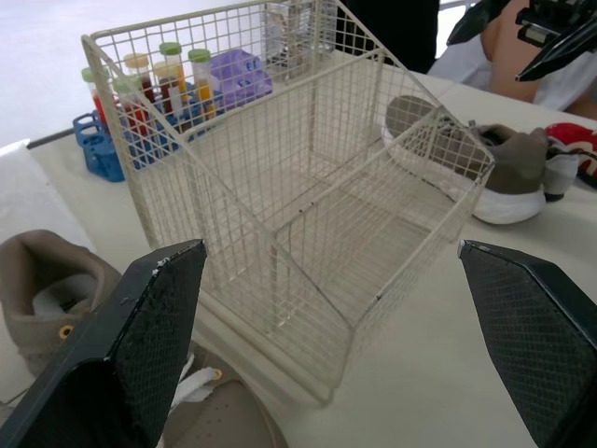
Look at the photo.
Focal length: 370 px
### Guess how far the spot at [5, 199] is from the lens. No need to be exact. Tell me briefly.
The spot at [5, 199] has a depth from the camera of 45 cm.

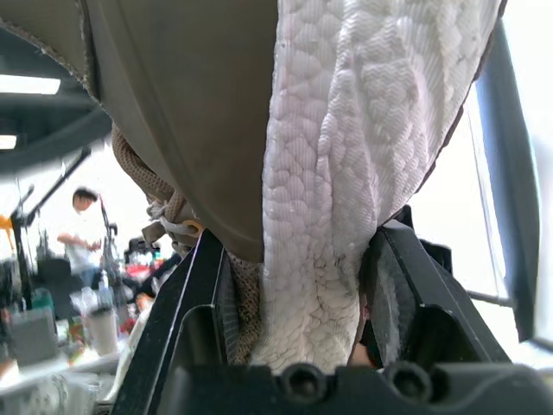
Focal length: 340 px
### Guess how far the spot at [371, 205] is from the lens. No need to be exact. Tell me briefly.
The spot at [371, 205] has a depth from the camera of 7 cm.

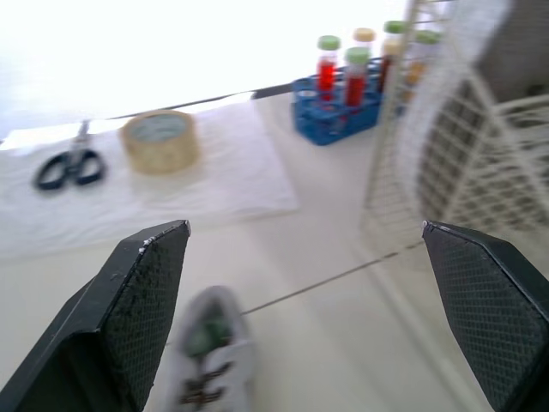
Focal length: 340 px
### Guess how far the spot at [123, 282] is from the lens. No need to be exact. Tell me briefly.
The spot at [123, 282] has a depth from the camera of 6 cm.

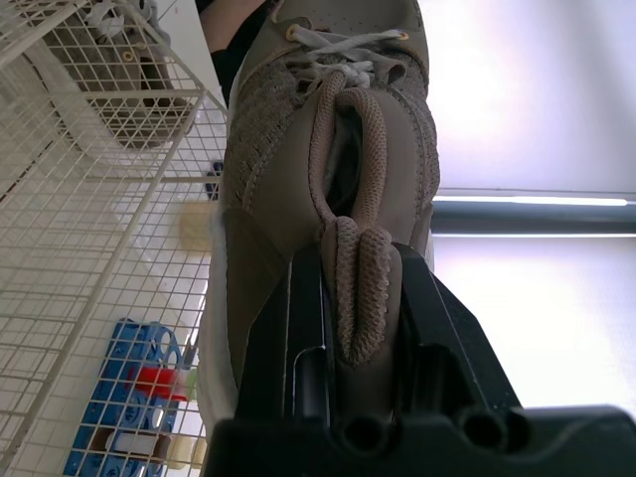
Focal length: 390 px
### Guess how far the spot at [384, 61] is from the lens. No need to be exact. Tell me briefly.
The spot at [384, 61] has a depth from the camera of 13 cm.

